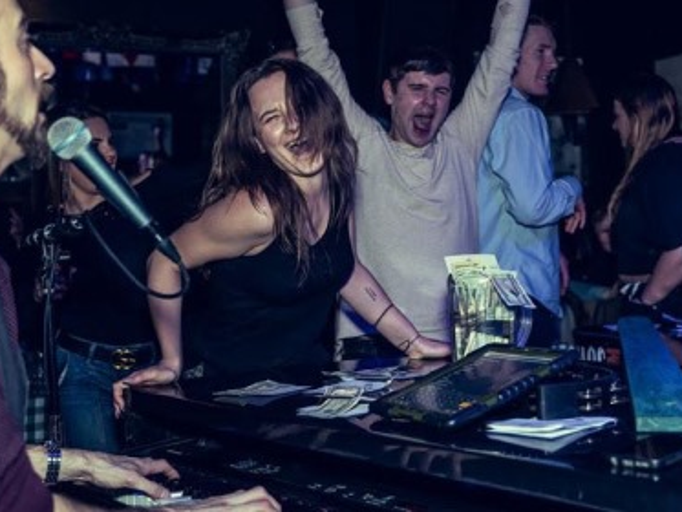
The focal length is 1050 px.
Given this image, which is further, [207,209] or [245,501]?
[207,209]

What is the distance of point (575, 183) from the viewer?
3.89 m

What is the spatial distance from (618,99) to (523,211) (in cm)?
102

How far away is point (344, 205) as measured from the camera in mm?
2702

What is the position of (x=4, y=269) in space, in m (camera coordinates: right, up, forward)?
(-0.43, -0.02, 1.33)

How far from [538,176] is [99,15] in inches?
120

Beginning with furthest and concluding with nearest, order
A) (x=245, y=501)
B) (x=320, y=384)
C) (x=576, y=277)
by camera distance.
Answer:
1. (x=576, y=277)
2. (x=320, y=384)
3. (x=245, y=501)

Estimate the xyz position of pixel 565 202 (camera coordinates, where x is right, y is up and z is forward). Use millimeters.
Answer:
(800, 192, 3764)

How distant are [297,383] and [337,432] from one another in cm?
53

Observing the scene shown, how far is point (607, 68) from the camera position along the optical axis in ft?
25.2

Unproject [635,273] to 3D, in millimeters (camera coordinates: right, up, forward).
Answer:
(1196, -71, 4304)

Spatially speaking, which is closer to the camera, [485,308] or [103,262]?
[485,308]

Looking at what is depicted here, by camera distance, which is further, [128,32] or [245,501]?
[128,32]

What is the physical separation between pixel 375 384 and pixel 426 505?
60 centimetres

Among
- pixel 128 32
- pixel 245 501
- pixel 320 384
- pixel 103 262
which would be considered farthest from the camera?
pixel 128 32

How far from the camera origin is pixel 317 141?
2.59m

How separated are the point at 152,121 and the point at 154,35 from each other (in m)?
0.48

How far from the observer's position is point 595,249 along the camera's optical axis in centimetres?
685

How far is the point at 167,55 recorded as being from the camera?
5847mm

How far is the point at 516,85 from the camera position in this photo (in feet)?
13.7

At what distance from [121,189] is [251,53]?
4.66 m

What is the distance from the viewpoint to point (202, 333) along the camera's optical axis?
8.40 ft

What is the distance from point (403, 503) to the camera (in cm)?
144
